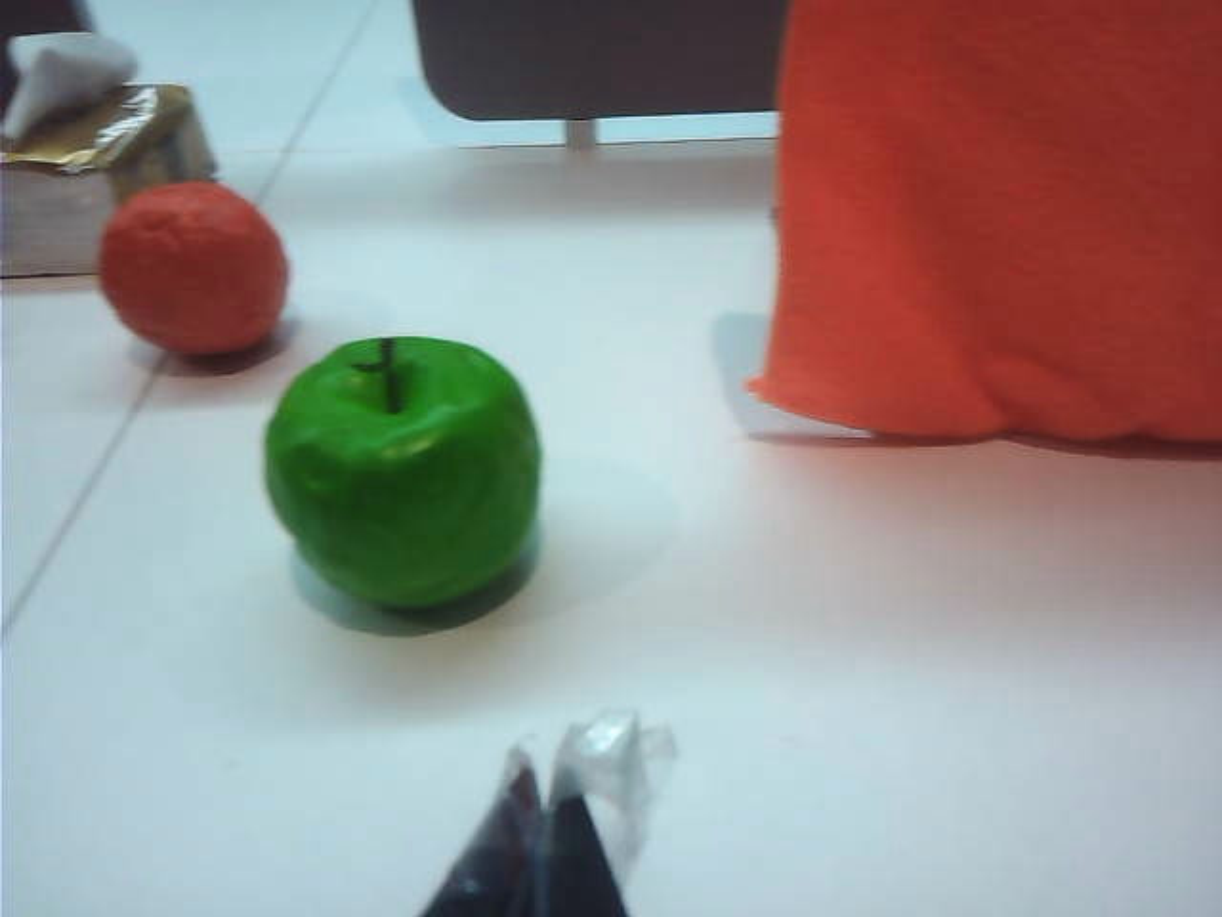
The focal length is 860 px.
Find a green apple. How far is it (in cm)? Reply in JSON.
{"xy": [403, 469], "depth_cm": 22.7}
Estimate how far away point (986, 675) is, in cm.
25.0
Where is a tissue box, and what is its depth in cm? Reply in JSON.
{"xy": [86, 155], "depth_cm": 43.1}
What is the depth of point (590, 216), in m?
0.515
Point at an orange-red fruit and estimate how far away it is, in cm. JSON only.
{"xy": [193, 268], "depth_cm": 34.7}
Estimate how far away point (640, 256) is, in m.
0.472
